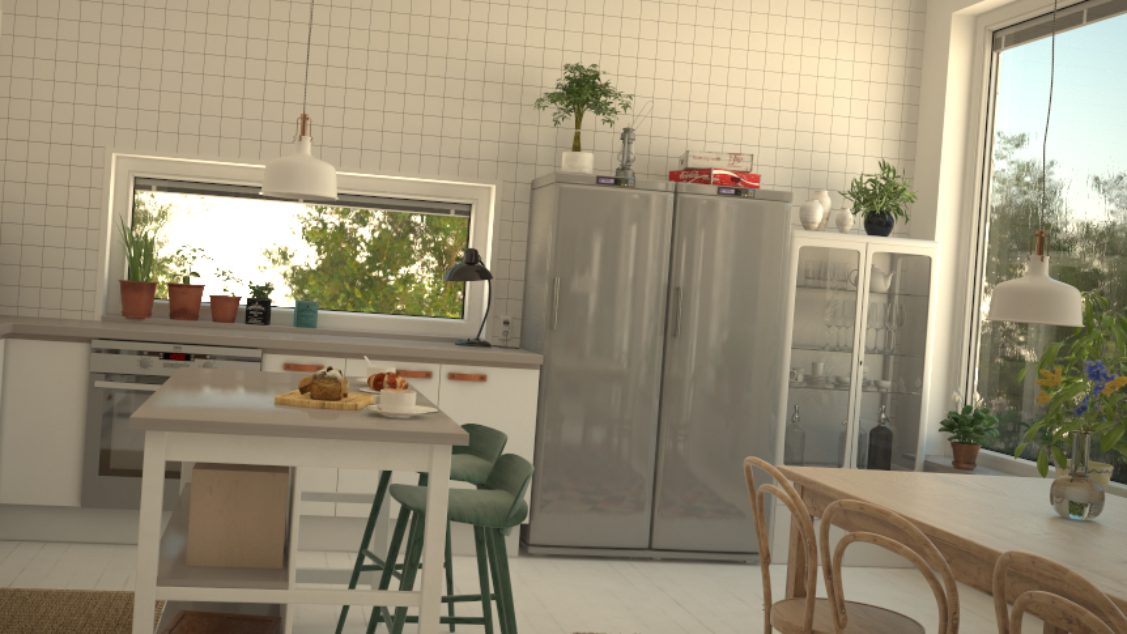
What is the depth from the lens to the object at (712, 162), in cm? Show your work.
Edges: (680, 158), (753, 163)
Actual size parallel to the image plane ~ 35.2 cm
Size in the image = sqrt((753 - 680)**2 + (163 - 158)**2) = 73 px
Focal length ~ 1160 px
Distance = focal length * actual size / size in the image = 1160 * 35.2 / 73 = 559.3 cm
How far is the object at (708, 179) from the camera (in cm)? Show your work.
Edges: (669, 173), (759, 181)
Actual size parallel to the image plane ~ 43.9 cm
Size in the image = sqrt((759 - 669)**2 + (181 - 173)**2) = 90 px
Distance = focal length * actual size / size in the image = 1160 * 43.9 / 90 = 565.8 cm
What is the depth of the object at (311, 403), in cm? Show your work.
Edges: (275, 398), (375, 402)
Actual size parallel to the image plane ~ 28.0 cm
Size in the image = sqrt((375 - 275)**2 + (402 - 398)**2) = 100 px
Distance = focal length * actual size / size in the image = 1160 * 28.0 / 100 = 324.8 cm
